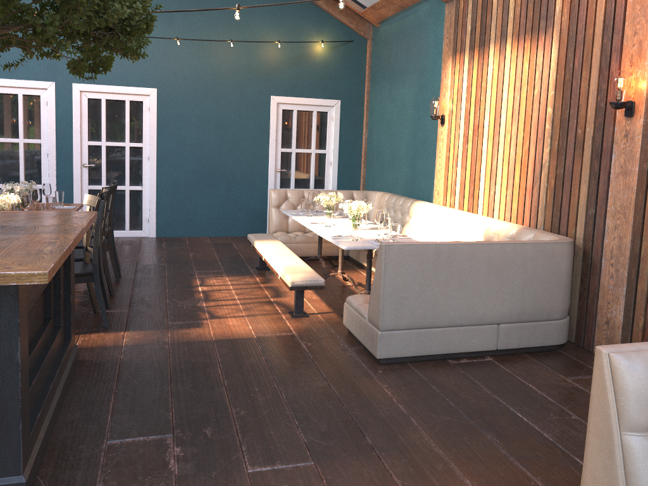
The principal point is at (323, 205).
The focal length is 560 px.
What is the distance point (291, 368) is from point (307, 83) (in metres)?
5.89

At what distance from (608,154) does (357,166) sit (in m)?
5.32

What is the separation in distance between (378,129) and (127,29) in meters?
5.92

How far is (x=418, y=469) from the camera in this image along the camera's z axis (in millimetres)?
2654

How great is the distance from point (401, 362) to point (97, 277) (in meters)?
2.41

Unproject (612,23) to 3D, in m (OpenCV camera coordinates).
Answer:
(2.13, -1.34, 4.13)

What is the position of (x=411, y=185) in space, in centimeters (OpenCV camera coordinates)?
(117, -26, 755)

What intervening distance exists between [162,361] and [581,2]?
416 cm

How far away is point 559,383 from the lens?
12.2ft

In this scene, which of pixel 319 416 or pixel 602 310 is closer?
pixel 319 416

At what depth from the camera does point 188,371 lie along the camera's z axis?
3666 mm

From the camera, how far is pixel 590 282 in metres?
4.32

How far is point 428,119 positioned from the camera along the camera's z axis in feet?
23.2

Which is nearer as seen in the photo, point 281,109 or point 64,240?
point 64,240

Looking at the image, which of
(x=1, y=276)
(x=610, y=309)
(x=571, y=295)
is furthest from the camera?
(x=571, y=295)

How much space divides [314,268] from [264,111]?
9.98 feet

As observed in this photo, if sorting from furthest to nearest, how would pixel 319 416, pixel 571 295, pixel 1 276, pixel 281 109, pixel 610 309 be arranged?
pixel 281 109
pixel 571 295
pixel 610 309
pixel 319 416
pixel 1 276

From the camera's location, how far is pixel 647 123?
3.82 metres

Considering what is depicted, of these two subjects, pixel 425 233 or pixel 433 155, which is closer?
pixel 425 233

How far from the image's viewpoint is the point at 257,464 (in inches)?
104

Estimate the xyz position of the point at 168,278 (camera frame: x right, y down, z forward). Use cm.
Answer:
(-168, 79, 602)

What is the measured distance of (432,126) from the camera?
6.97 meters

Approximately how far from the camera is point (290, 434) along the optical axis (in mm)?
2926
